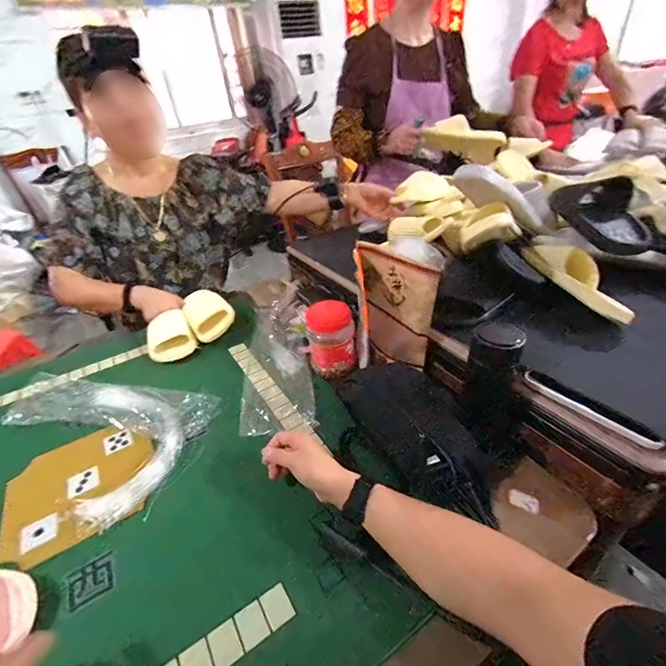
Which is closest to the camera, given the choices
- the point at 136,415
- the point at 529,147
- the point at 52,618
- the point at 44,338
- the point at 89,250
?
the point at 52,618

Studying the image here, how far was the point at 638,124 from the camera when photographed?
1464 mm

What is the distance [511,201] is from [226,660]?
76.7 cm

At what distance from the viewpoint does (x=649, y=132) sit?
1421mm

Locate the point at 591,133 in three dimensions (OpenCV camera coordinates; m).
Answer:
(1.260, -0.974, 1.759)

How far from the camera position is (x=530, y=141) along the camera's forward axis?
1.034 meters

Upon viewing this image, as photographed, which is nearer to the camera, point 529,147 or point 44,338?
point 529,147

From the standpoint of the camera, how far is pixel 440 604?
38.0 cm

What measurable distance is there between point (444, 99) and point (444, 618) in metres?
1.281

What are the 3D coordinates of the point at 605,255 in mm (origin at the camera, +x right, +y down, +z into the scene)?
(489, -139, 644)

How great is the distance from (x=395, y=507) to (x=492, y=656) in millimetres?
158

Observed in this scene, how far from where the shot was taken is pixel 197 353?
818 mm

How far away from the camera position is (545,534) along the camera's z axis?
0.456 metres

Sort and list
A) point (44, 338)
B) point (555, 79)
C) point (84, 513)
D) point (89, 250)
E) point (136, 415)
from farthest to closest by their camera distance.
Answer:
point (44, 338) > point (555, 79) > point (89, 250) > point (136, 415) > point (84, 513)

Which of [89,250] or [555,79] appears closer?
[89,250]

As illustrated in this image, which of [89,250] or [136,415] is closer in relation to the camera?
[136,415]

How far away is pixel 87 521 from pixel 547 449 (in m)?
0.652

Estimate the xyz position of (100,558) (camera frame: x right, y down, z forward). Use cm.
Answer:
(-30.7, 29.7, 46.6)

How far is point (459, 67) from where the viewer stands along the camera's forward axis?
116.6cm

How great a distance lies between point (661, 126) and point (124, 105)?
1.890m

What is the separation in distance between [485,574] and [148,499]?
46.2 cm

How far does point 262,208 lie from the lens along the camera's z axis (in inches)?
39.02

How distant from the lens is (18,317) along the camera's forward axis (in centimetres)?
198.3
